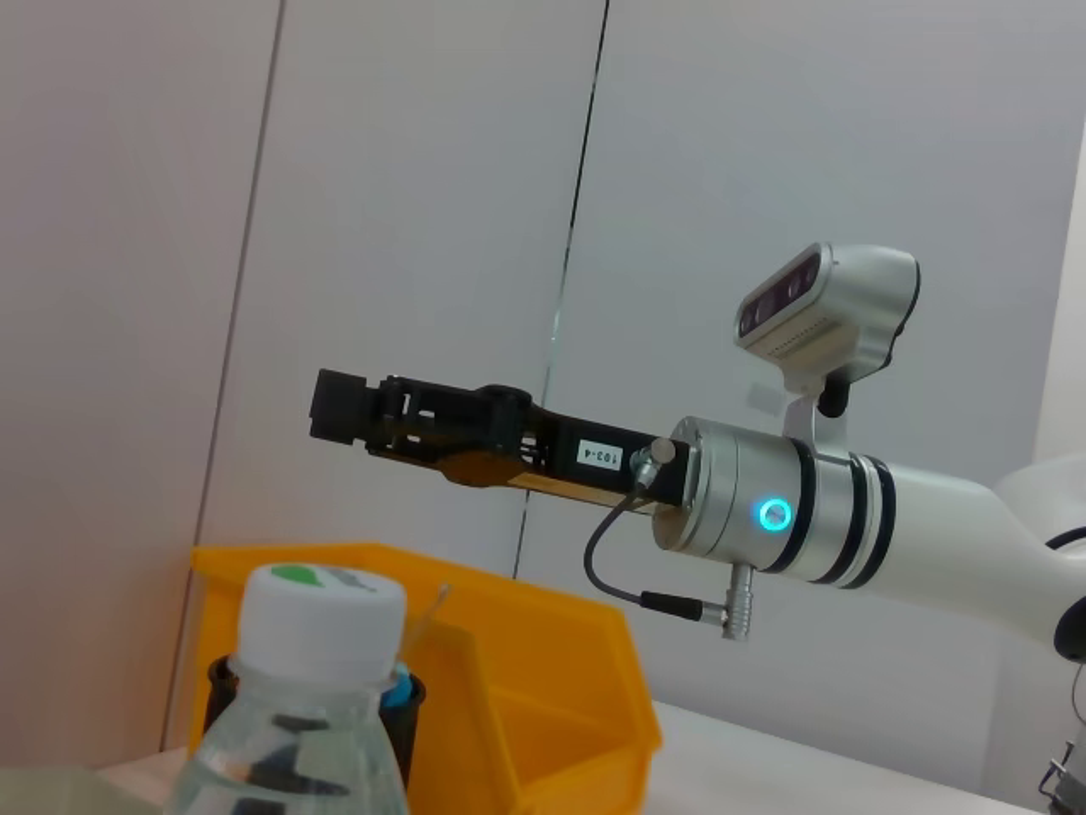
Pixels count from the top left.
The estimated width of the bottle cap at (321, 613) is 1.2 in.
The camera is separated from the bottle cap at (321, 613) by 7.7 in.
